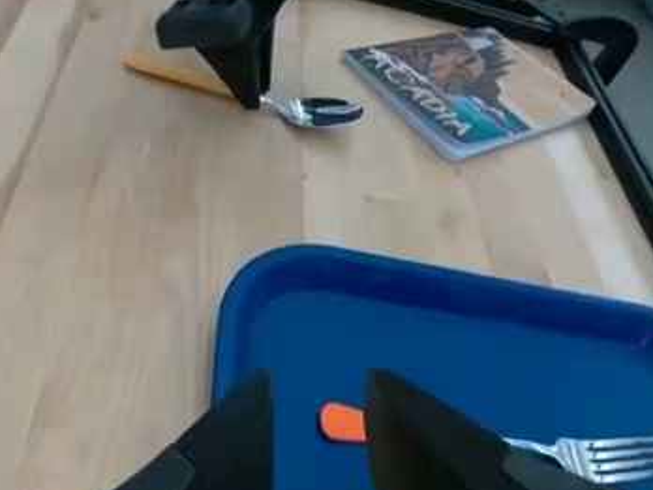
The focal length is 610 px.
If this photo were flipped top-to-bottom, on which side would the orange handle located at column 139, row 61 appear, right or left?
left
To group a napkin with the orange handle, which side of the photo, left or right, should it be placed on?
left
